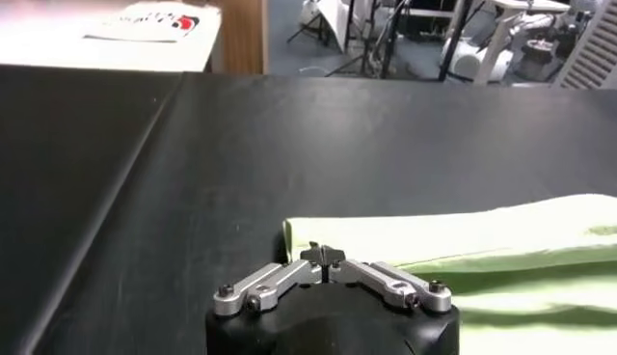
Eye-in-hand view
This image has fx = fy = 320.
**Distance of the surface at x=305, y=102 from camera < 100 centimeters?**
yes

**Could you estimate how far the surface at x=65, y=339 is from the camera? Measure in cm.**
22.1

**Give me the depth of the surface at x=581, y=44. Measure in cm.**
137.1

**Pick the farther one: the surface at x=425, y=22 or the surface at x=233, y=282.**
surface at x=425, y=22

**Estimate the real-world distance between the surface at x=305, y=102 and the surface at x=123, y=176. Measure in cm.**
29.2

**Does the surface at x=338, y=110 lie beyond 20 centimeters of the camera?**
yes

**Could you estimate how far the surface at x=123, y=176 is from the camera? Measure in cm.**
35.8

